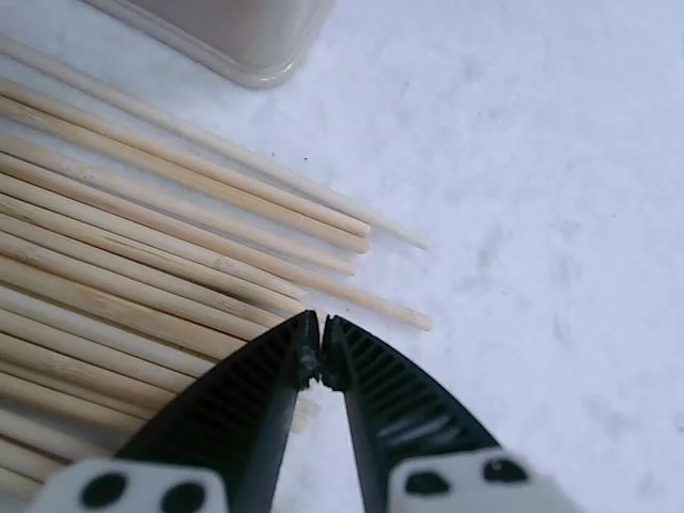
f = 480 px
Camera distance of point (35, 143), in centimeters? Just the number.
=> 15.9
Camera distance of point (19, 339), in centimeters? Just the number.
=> 14.5
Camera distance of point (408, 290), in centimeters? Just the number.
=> 18.3
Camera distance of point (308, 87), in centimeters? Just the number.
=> 19.4
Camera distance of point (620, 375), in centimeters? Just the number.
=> 19.9
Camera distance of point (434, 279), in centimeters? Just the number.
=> 18.8
